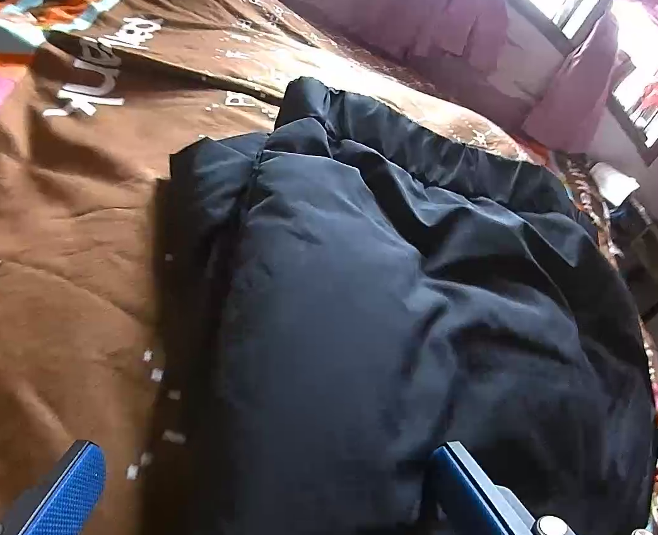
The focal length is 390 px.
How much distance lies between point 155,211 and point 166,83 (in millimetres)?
228

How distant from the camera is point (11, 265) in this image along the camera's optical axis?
148 mm

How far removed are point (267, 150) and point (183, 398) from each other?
0.108 metres

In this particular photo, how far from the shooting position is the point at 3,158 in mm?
226

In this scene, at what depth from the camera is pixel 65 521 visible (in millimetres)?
63

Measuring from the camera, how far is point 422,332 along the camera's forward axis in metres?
0.119

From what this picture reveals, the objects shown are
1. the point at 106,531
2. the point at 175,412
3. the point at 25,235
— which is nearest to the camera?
the point at 106,531

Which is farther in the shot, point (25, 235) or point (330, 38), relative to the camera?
point (330, 38)

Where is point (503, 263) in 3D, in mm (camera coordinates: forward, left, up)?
(168, -81, 5)

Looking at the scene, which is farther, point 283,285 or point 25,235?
point 25,235

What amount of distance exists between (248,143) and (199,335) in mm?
112

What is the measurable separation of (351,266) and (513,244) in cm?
9.8

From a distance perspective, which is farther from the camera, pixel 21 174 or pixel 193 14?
pixel 193 14

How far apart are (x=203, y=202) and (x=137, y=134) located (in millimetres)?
162

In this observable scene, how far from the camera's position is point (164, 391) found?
0.137m

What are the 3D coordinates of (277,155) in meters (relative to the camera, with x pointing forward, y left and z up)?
(0.149, 0.019, 0.045)

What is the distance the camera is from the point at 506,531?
2.53 inches

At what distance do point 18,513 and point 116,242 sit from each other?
0.436ft

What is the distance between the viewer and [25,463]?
95 mm

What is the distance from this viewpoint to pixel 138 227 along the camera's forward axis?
0.172 m

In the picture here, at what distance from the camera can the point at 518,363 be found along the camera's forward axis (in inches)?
5.11

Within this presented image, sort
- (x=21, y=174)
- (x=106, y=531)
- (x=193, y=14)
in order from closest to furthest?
1. (x=106, y=531)
2. (x=21, y=174)
3. (x=193, y=14)

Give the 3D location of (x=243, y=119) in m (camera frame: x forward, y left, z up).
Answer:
(0.311, 0.068, 0.129)
